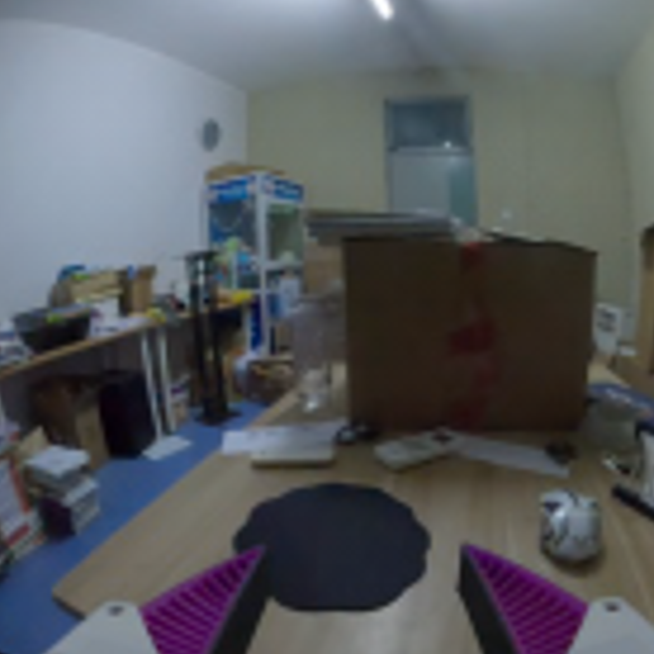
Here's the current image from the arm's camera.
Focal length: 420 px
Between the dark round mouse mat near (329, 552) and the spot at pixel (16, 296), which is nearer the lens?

dark round mouse mat near (329, 552)

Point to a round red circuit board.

round red circuit board not found

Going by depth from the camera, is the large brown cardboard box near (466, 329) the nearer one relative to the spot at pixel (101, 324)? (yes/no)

yes

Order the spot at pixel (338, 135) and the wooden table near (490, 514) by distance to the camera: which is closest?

wooden table near (490, 514)

